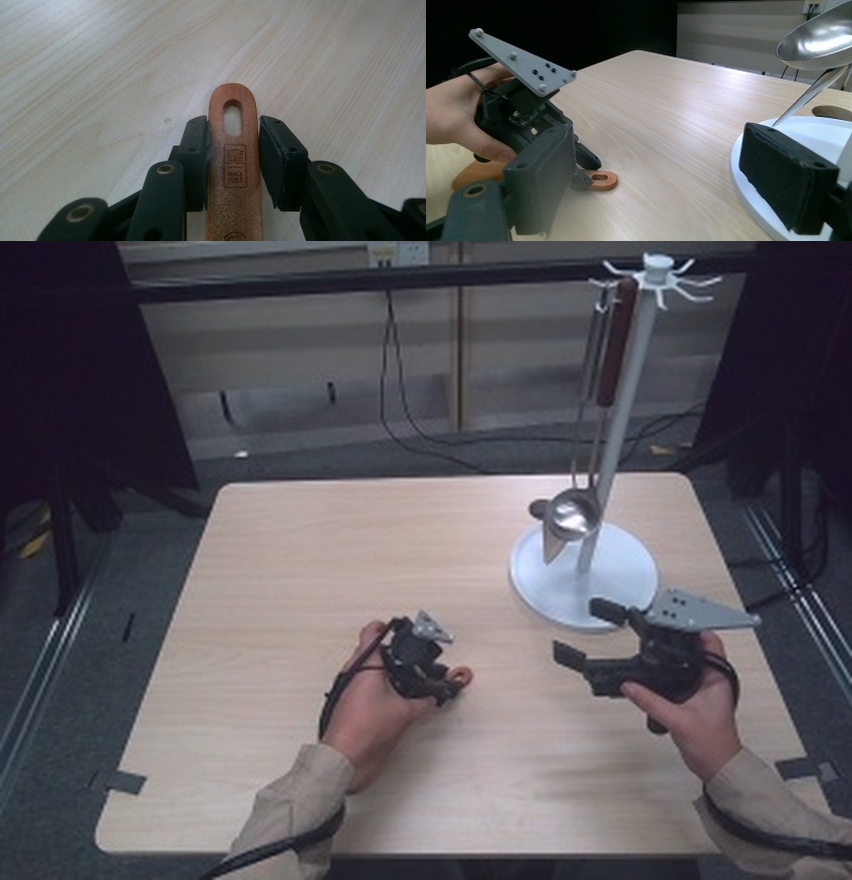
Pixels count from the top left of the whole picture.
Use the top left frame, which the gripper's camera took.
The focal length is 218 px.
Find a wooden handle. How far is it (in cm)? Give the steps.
Location: (234, 165)
Edge pixels: (210, 162), (258, 162)
Apparent size = 258 - 210 = 48 px
Actual size ≈ 1.9 cm
Depth = focal length × actual size / apparent size = 218 × 1.9 / 48 = 8.6 cm
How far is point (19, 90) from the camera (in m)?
0.118
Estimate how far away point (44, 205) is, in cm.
9.9
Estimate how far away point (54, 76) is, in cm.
12.2
